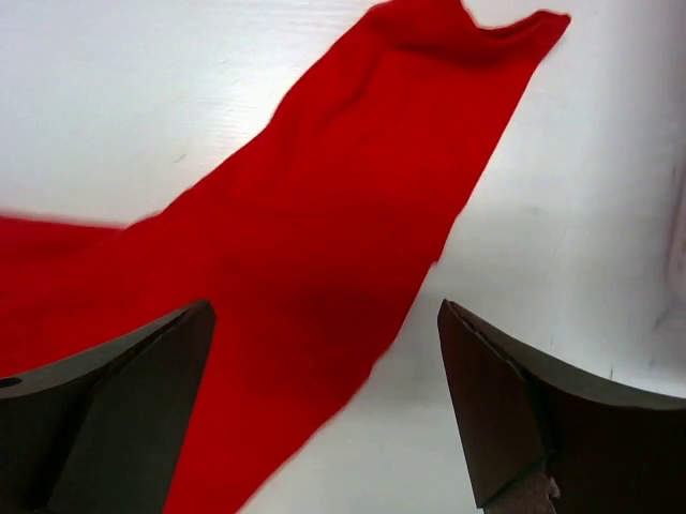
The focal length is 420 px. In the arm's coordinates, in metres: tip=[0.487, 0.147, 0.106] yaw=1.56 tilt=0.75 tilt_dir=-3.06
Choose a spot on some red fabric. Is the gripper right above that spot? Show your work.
Red fabric: pixel (311, 238)
Spot straight below the gripper: (345, 269)
Offset right in the picture ≈ -0.019 m
Offset up in the picture ≈ 0.018 m
Picture right, in the arm's axes = (cos(yaw), sin(yaw)) = (cos(1.56), sin(1.56)) = (0.011, 1.000)
Picture up, in the arm's axes = (-sin(yaw), cos(yaw)) = (-1.000, 0.011)
Move = offset right · picture right + offset up · picture up = -0.019 · (0.011, 1.000) + 0.018 · (-1.000, 0.011) = (-0.018, -0.019) m
Goal = tip + move = (0.487, 0.147) + (-0.018, -0.019) = (0.469, 0.128) m
Length of the move = √((-0.018)² + (-0.019)²) = 0.026 m
Lined up (within 0.02 m)? 0.026 ≥ 0.02, so no
